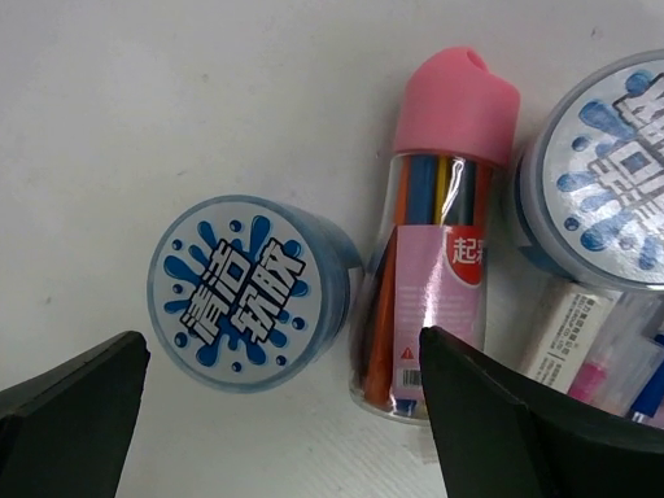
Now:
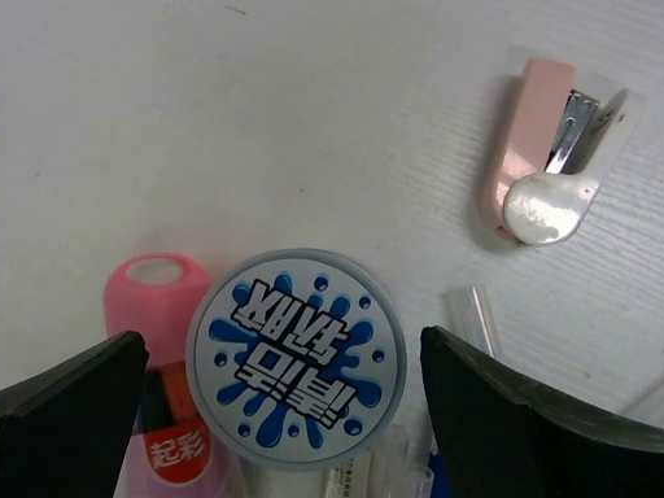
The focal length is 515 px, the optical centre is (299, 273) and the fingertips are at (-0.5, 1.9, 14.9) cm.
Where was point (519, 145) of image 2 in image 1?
out of view
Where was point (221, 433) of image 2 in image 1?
[543, 223]
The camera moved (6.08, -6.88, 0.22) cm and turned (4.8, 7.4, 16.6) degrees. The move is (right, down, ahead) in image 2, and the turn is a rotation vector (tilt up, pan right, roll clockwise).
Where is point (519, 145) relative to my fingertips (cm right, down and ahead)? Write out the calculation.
Match in image 1: out of view, so can't triangulate
Depth ≈ 18.0 cm
Right of the camera = (x − centre x) × depth / focal length = (519 − 299) × 18.0 / 515 = 7.7 cm
Down from the camera = (y − centre y) × depth / focal length = (145 − 273) × 18.0 / 515 = -4.5 cm
Offset = (right, down, depth) − fingertips = (7.7, -4.5, 18.0) − (-0.5, 1.9, 14.9) = (8.2, -6.4, 3.1) cm
Between the fingers? no
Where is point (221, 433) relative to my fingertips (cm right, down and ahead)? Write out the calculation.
Match in image 1: (543, 223)
Lens distortion: small
With the camera's turn undone = (543, 223) rotated by (-4.8, -7.4, -16.6) degrees = (448, 213)
Shift in x = 448 − 221 = 227 px
Pixels from centre = 448 − 299 = 149 px
Depth = (focal length × move right − pixels from centre × move ahead) / shift = (515 × 6.08 − 149 × 0.22) / 227 = (3131.2 − 32.78) / 227 = 3098.42 / 227 = 13.6 cm
Right of the camera = (x − centre x) × depth / focal length = (221 − 299) × 13.6 / 515 = -2.1 cm
Down from the camera = (y − centre y) × depth / focal length = (433 − 273) × 13.6 / 515 = 4.2 cm
Offset = (right, down, depth) − fingertips = (-2.1, 4.2, 13.6) − (-0.5, 1.9, 14.9) = (-1.6, 2.3, -1.3) cm
Between the fingers? maybe
